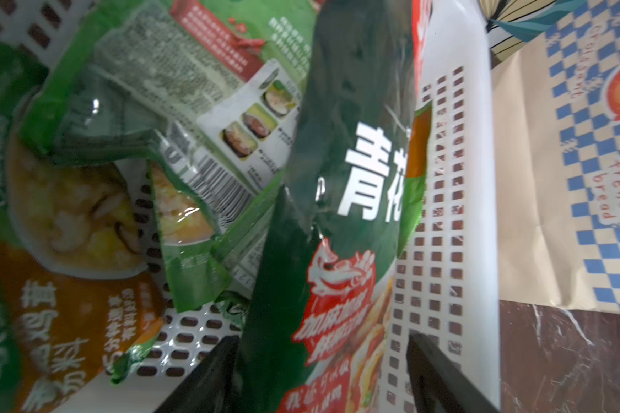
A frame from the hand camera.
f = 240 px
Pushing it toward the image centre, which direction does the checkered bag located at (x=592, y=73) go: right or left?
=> left
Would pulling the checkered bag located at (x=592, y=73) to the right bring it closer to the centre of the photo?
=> no
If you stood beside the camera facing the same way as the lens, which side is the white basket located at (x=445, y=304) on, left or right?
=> right
